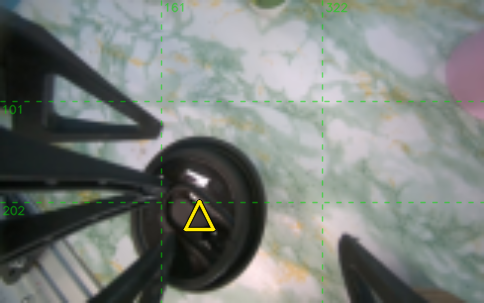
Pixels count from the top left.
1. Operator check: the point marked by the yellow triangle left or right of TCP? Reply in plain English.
Confirmed: left.
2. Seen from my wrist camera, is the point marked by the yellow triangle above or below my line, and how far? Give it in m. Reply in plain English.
I'd say 0.014 metres up.
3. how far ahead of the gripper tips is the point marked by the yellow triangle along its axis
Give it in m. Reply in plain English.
About 0.007 metres along the axis.
